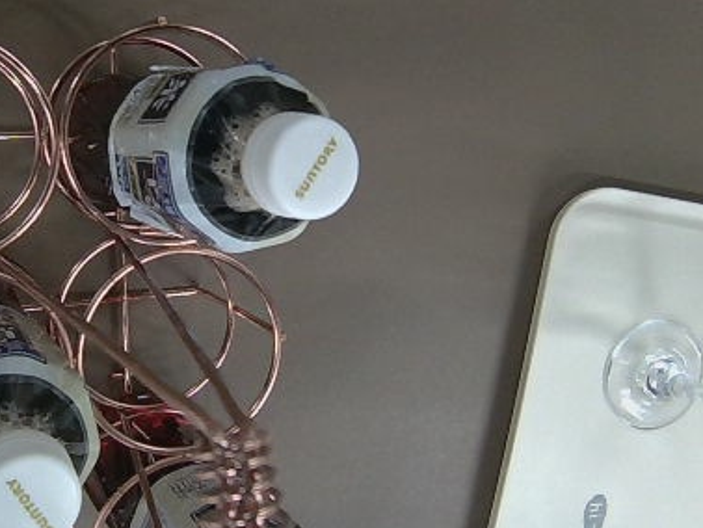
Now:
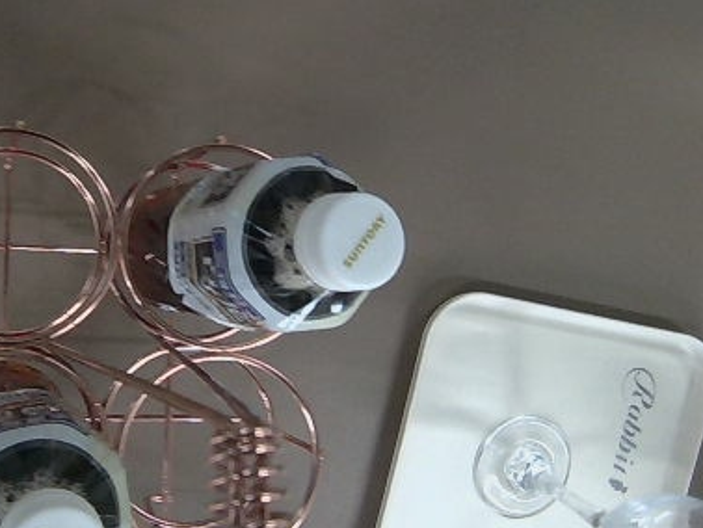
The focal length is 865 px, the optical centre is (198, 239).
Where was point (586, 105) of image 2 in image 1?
out of view
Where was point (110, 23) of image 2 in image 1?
out of view
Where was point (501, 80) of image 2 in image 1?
out of view
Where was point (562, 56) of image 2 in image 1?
out of view
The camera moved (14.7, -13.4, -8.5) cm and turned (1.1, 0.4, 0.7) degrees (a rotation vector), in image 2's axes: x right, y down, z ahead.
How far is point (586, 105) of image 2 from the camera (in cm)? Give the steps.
In image 1: out of view, so can't triangulate
Depth ≈ 57.9 cm
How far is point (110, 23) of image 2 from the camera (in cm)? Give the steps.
In image 1: out of view, so can't triangulate
Depth ≈ 49.4 cm
